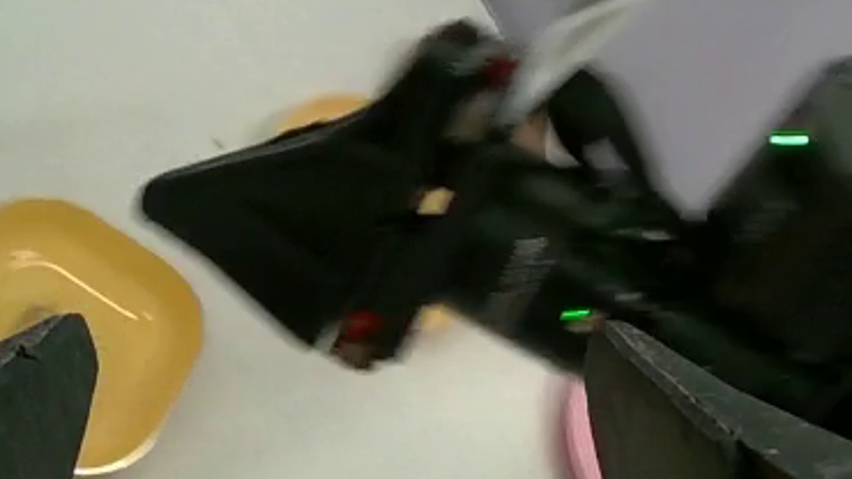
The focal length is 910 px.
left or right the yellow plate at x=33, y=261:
Left.
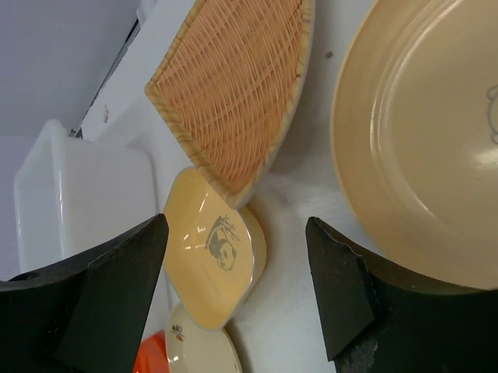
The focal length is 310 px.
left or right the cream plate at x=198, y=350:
Left.
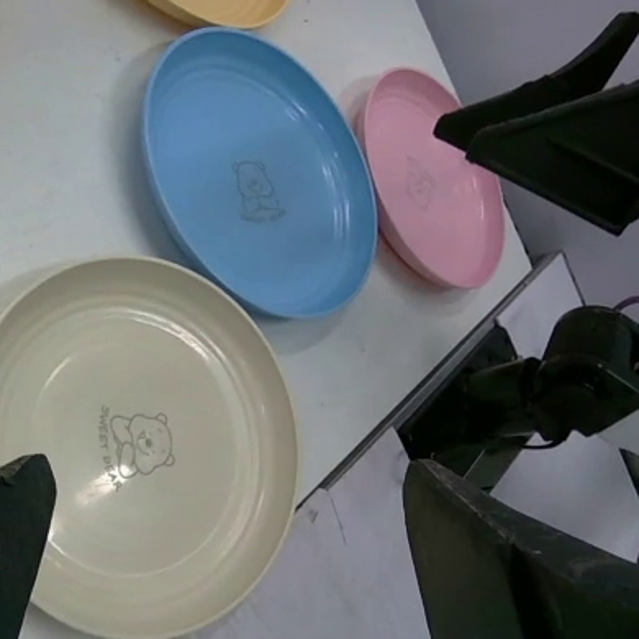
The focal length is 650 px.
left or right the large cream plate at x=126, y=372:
Left.
